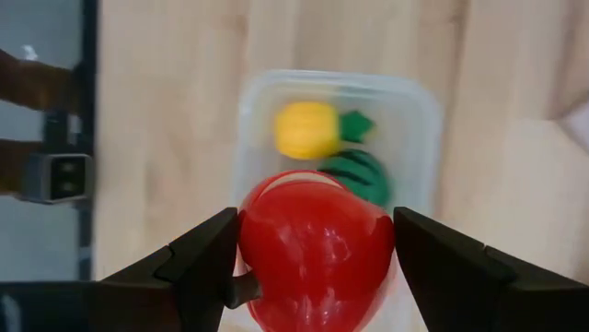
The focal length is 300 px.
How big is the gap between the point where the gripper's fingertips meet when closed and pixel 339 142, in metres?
0.129

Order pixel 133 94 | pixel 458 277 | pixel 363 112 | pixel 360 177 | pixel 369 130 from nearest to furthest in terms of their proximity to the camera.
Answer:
pixel 458 277, pixel 360 177, pixel 369 130, pixel 363 112, pixel 133 94

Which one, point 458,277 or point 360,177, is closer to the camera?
point 458,277

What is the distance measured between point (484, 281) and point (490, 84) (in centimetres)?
23.1

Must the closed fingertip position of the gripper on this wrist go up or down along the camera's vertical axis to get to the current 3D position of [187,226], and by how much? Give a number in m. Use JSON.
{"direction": "down", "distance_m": 0.039}

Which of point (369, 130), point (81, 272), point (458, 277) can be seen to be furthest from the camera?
point (81, 272)

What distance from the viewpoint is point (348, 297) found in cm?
8.7

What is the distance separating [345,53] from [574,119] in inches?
7.32

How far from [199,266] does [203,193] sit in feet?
0.737

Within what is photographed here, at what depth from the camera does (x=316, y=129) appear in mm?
218

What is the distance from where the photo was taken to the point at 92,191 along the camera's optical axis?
29.2 centimetres

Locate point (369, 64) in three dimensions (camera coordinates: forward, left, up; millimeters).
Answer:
(251, -66, 88)

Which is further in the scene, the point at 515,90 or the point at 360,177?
the point at 515,90

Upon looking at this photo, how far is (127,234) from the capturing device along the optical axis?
302 mm

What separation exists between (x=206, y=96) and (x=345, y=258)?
0.231 metres

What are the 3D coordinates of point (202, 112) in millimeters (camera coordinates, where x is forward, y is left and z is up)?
(277, 84, 52)

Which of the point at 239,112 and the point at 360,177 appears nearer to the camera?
the point at 360,177

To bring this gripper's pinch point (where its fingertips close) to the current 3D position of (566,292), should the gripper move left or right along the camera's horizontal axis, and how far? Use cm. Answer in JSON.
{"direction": "right", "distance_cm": 3.3}

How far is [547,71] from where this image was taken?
23.2 cm

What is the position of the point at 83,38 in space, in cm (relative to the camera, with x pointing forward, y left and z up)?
(28.8, 20.3, 12.6)

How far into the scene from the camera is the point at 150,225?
29.7 cm

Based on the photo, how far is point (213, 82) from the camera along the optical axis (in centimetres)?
27.3

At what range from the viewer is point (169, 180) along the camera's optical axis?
0.289 metres

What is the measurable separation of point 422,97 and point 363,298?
20.6 cm

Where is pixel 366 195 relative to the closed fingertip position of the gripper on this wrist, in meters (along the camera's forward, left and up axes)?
(0.092, -0.040, 0.000)

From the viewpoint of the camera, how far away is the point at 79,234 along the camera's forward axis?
0.310m

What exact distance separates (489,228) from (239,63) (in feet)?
0.849
